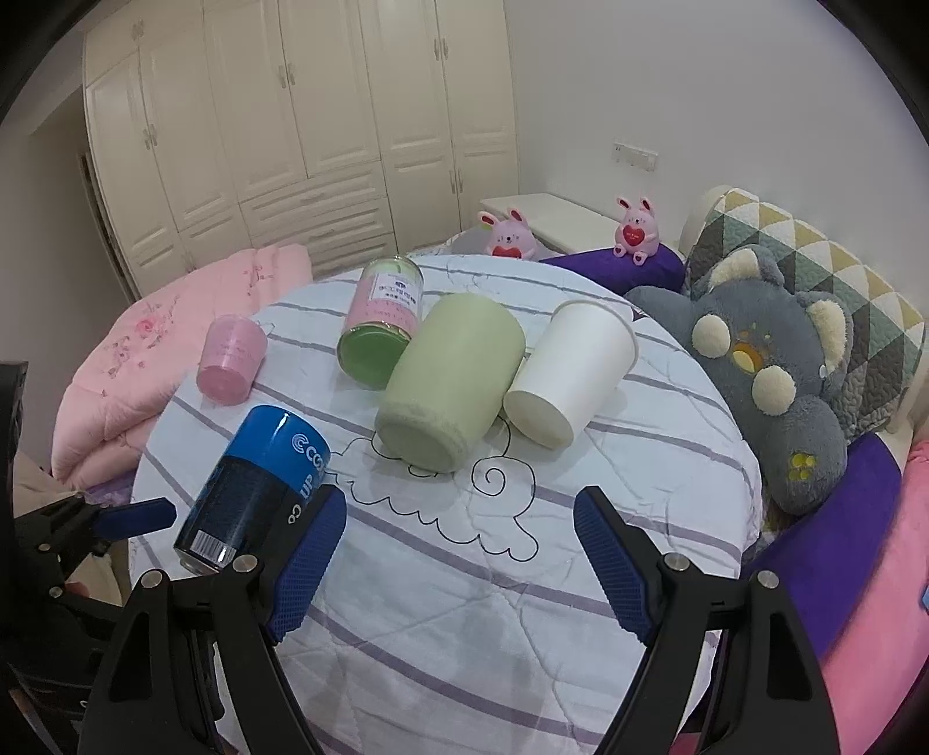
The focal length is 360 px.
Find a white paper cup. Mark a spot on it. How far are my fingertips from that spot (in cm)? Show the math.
Where the fingertips would meet: pixel (461, 497), depth: about 12.9 cm
White paper cup: pixel (588, 347), depth: about 21.5 cm
Ahead = object depth - fingertip depth = 21.5 - 12.9 = 8.6 cm
Right of the fingertips: about 8.1 cm
Down from the fingertips: about -6.9 cm
Distance = sqrt(ahead^2 + right^2 + down^2) = sqrt(8.6^2 + 8.1^2 + (-6.9)^2) = 13.7 cm
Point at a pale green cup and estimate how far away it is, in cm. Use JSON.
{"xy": [453, 376], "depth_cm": 20.5}
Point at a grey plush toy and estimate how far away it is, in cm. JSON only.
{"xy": [753, 342], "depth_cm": 51.0}
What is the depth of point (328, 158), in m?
1.453
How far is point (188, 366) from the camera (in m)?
0.661
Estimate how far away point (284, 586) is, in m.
0.068
